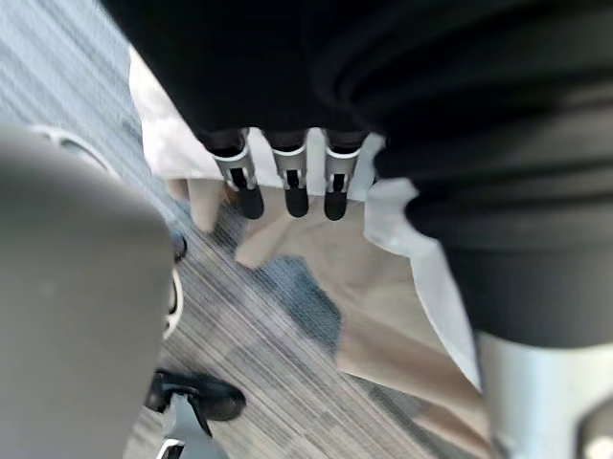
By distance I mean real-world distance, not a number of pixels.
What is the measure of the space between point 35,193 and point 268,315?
476 millimetres

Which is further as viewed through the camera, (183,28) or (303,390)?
(303,390)

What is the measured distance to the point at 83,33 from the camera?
0.432m

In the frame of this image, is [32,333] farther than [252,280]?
No

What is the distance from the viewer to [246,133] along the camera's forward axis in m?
0.120

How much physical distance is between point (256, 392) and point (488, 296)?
2.112 ft

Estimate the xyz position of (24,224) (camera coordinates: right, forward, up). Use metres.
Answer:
(-0.107, 0.106, 0.005)

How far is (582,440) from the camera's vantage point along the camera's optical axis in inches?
2.54

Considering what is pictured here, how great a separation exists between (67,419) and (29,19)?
0.592 m

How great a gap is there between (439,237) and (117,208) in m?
0.147

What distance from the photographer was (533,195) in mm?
53

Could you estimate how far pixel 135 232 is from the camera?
14.8cm

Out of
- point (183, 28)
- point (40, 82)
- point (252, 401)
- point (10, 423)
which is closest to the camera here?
point (183, 28)

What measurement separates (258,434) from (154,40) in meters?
0.734

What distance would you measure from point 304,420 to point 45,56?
0.792 m

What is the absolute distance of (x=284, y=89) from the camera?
7.2 centimetres

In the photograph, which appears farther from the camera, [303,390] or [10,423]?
[303,390]

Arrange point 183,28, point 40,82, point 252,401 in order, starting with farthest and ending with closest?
point 252,401 → point 40,82 → point 183,28

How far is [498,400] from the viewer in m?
0.073

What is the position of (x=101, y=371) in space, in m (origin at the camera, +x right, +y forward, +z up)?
(-0.093, 0.126, -0.058)

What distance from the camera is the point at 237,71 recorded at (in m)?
0.068

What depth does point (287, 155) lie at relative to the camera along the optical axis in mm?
137

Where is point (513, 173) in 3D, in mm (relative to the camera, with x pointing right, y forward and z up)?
(36, 52, 12)
